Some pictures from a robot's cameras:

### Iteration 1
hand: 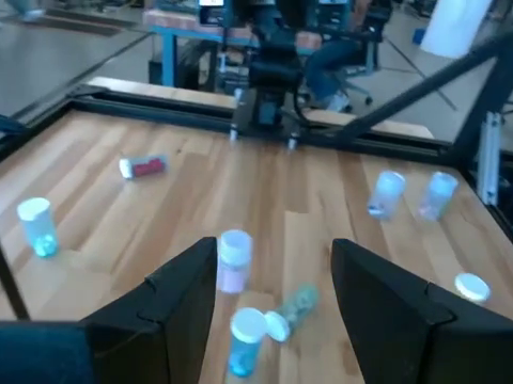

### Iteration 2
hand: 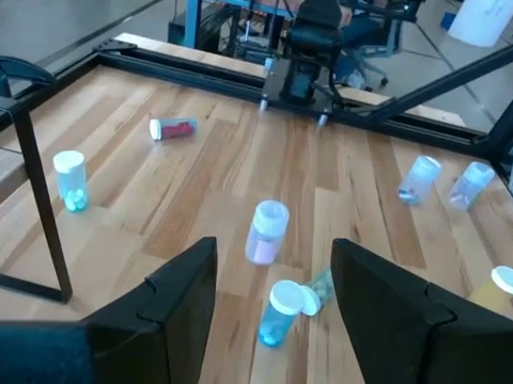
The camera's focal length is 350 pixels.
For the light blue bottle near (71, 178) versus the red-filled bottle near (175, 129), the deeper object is the red-filled bottle.
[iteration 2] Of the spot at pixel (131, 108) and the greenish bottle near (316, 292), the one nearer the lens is the greenish bottle near (316, 292).
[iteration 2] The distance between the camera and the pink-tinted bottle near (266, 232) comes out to 321 mm.
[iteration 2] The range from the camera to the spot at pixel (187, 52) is 728 mm.
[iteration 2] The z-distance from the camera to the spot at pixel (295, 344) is 298 mm.
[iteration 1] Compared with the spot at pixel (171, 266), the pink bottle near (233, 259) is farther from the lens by 243 mm.
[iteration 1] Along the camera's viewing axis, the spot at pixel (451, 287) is 399 mm out.
